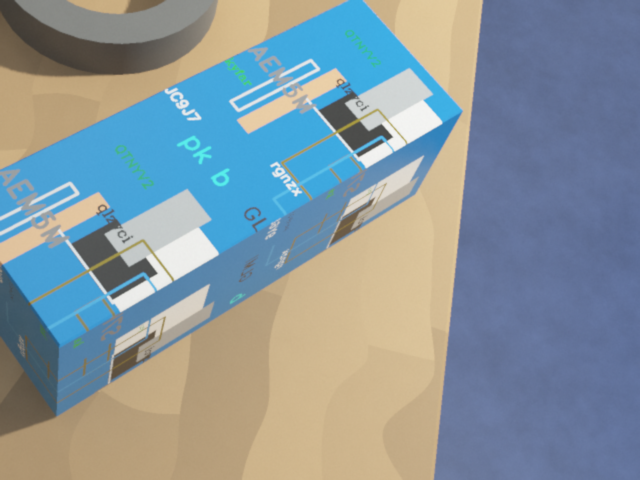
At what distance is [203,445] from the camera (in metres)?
0.447

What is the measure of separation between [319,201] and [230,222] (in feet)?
0.137

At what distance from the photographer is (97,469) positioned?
0.433m

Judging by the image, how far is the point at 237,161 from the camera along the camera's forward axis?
431 millimetres

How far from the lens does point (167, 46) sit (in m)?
0.522

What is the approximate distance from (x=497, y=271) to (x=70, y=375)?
129.4cm

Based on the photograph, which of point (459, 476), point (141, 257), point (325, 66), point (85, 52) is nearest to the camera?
point (141, 257)

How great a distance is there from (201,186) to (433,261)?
5.51 inches

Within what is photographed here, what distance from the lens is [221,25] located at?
1.823 feet

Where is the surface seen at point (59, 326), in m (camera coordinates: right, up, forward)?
(-0.091, -0.030, 0.382)

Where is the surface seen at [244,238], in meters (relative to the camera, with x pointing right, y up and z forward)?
(-0.029, 0.001, 0.416)

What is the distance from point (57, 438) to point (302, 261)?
133mm

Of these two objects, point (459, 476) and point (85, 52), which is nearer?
point (85, 52)

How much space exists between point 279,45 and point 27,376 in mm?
174

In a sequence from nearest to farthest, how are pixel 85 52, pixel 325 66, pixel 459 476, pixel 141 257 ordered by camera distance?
pixel 141 257 → pixel 325 66 → pixel 85 52 → pixel 459 476

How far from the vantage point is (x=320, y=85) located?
45.9cm

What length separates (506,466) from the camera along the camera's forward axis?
4.920 feet

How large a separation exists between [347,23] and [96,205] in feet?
0.476

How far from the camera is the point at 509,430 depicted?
152.7 centimetres

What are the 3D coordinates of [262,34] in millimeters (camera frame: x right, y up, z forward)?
(-30, 106, 559)

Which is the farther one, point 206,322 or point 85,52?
point 85,52

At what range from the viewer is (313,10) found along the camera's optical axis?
574mm
